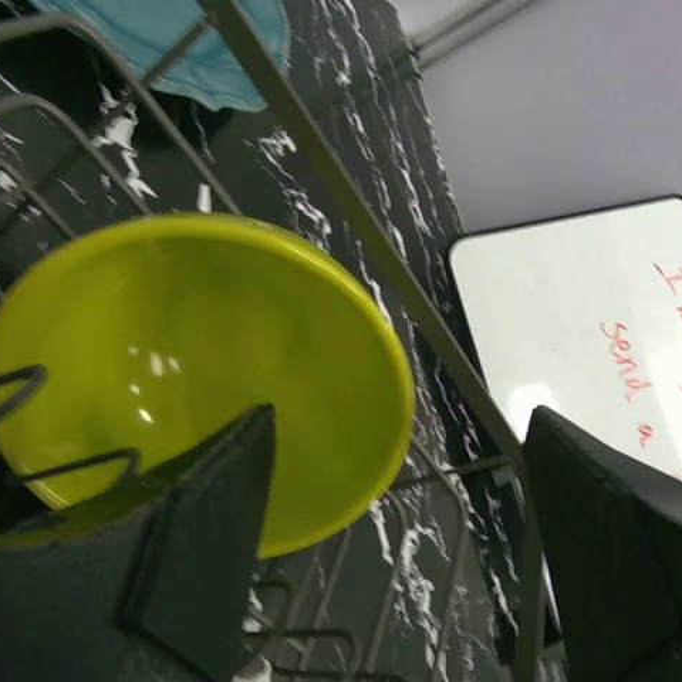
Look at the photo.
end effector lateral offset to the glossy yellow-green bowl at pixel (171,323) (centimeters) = 7 to the left
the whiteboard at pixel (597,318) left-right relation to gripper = right
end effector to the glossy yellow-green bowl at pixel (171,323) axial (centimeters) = 3
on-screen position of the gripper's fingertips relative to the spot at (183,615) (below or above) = above
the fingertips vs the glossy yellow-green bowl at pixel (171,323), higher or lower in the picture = lower
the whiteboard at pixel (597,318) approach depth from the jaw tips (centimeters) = 27
